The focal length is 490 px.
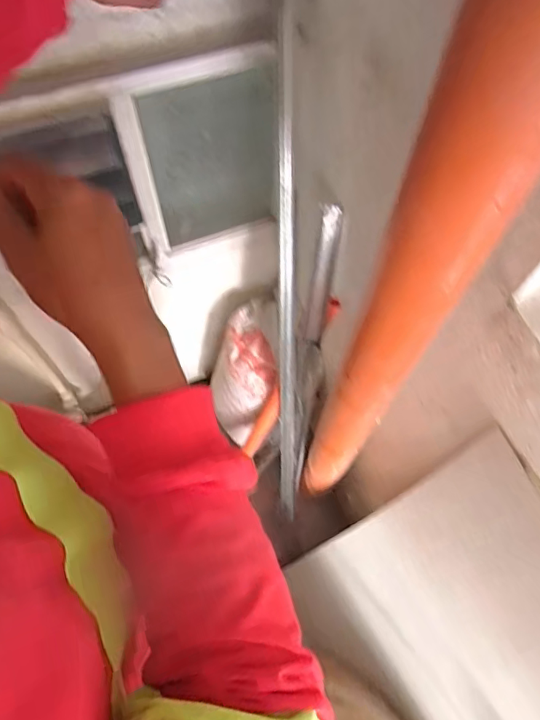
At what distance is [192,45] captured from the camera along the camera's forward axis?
2.821ft

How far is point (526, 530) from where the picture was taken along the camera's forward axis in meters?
0.720

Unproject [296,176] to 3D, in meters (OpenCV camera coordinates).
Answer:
(0.053, -0.368, 0.985)

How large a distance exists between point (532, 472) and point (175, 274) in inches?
37.82

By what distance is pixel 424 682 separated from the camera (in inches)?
44.81

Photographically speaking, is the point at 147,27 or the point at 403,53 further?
the point at 147,27

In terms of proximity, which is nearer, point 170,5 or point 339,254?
point 170,5

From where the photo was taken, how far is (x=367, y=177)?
0.853 m

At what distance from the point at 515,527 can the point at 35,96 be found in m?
0.990

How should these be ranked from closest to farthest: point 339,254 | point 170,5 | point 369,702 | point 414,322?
point 414,322 < point 170,5 < point 339,254 < point 369,702

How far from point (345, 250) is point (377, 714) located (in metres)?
1.068

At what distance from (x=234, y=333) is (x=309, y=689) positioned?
1216mm

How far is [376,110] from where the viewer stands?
29.45 inches

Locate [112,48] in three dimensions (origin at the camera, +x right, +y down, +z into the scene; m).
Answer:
(-0.262, -0.515, 0.811)

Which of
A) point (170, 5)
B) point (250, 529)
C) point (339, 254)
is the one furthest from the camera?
point (339, 254)

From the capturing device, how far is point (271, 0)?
82.4 centimetres

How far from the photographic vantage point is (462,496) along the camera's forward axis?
0.850m

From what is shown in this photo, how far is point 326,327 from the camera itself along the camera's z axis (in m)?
1.179

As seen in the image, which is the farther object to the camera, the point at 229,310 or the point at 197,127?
the point at 229,310

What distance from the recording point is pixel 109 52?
0.817 metres

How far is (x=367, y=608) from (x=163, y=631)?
4.038 ft

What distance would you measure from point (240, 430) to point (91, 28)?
1133 mm

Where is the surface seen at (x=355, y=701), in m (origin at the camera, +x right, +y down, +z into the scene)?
(0.205, 0.815, 1.167)
